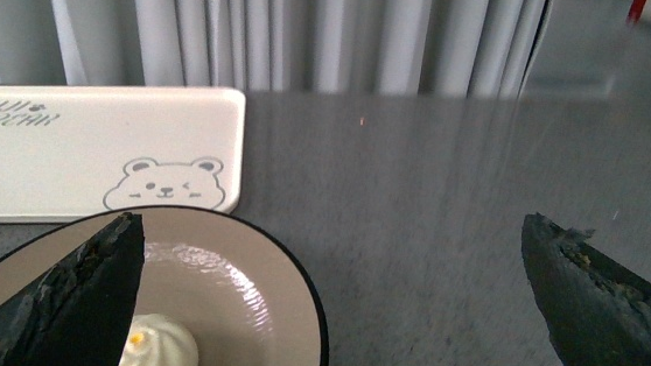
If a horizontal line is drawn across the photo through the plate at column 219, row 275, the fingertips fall above it.
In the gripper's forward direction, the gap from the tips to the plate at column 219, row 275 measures 134 millimeters.
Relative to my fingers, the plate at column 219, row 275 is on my left.
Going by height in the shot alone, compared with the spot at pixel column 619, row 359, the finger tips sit higher.
